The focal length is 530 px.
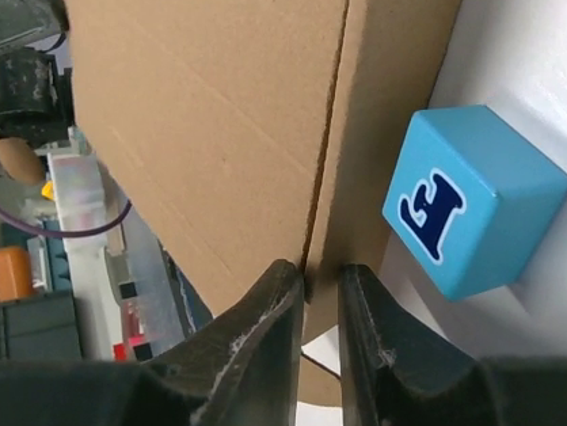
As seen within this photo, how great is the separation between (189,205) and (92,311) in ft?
7.75

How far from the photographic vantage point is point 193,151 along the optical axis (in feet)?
0.62

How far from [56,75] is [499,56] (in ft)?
1.78

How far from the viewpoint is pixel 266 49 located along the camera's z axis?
13.1 cm

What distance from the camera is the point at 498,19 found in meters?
0.11

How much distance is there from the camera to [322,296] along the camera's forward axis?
0.15 meters

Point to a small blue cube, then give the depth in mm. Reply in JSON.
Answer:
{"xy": [478, 201], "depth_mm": 95}

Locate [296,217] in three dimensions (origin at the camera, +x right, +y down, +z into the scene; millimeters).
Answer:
(4, 1, 143)

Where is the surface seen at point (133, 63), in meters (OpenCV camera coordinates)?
(-0.058, -0.059, 0.213)

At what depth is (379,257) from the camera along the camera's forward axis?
15.7 cm

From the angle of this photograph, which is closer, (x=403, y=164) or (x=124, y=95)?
(x=403, y=164)

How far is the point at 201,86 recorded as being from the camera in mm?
167

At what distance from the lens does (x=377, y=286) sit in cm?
11.5

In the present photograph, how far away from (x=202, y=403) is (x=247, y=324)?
50mm

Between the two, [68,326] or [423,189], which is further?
[68,326]

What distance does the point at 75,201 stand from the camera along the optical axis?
949 mm

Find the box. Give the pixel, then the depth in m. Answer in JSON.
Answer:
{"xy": [213, 59], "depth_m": 0.155}

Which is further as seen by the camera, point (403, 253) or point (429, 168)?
point (403, 253)
